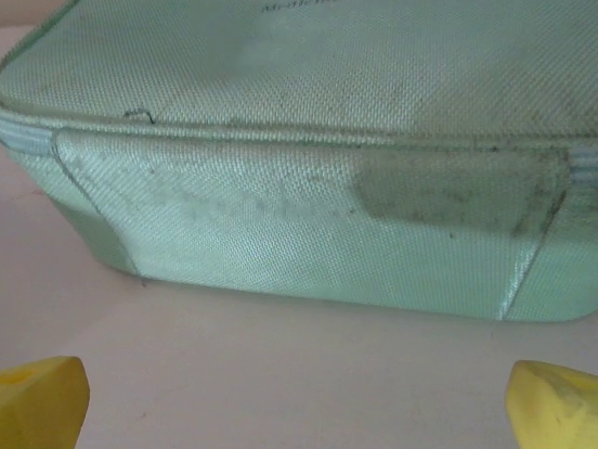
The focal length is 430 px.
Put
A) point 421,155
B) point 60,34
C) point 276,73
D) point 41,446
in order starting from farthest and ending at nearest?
point 60,34 > point 276,73 > point 421,155 > point 41,446

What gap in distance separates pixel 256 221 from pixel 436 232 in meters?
0.06

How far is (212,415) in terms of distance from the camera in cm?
15.9

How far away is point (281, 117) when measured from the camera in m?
0.12

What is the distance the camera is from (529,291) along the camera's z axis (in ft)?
0.48

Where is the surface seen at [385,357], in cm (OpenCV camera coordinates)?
(3.3, 5.1, 16.5)

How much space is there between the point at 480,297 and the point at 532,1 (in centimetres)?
10.3

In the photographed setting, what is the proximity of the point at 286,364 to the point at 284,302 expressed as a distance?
0.03 meters

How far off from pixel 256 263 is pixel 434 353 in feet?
0.25

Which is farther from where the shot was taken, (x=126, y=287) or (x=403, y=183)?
(x=126, y=287)

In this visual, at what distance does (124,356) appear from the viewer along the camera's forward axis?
0.18 metres

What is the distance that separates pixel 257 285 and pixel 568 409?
4.75 inches

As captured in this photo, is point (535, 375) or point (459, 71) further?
point (459, 71)

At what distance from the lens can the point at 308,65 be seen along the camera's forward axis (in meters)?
0.14

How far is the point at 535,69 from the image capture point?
0.393 ft

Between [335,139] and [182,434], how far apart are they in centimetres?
12.1

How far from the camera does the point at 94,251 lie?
19.2cm

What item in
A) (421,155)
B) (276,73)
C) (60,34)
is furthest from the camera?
(60,34)

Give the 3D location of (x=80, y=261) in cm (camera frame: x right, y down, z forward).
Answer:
(-11.2, 1.9, 21.5)

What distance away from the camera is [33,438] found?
0.08 meters

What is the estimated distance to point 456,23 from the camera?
0.14 metres

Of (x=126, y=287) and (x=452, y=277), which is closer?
(x=452, y=277)

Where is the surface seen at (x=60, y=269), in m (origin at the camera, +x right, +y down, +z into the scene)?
(-0.123, 0.023, 0.214)
